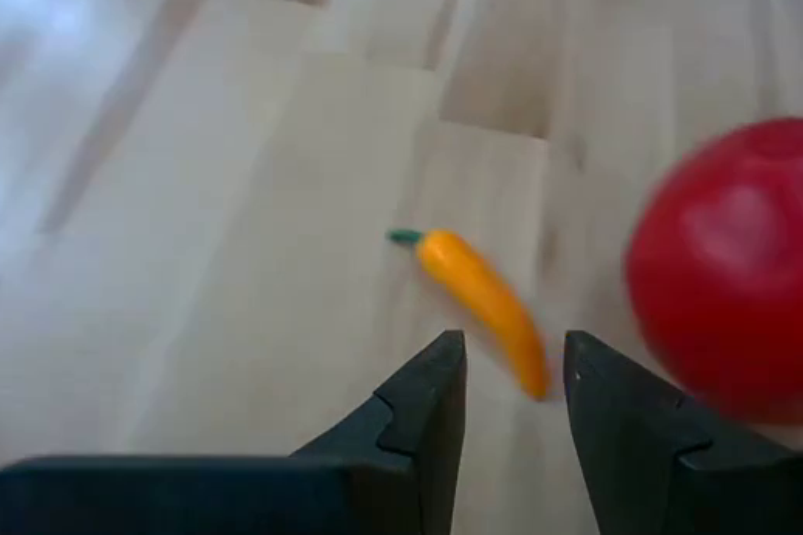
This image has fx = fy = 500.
Input: With only the camera's flash lighting them and equally reflective surfaces, which should I tell someone will look brighter, the tomato at pixel 800,310 or the small orange pepper at pixel 456,265? Format: JSON
Output: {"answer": "the tomato"}
Input: After img = np.flipud(img), which side of the tomato at pixel 800,310 is the small orange pepper at pixel 456,265 on, right or left? Format: JSON
Output: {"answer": "left"}
Input: To protect a centred gripper from the tomato at pixel 800,310, on which side should a bumper pad go, right or left? Format: JSON
Output: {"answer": "right"}
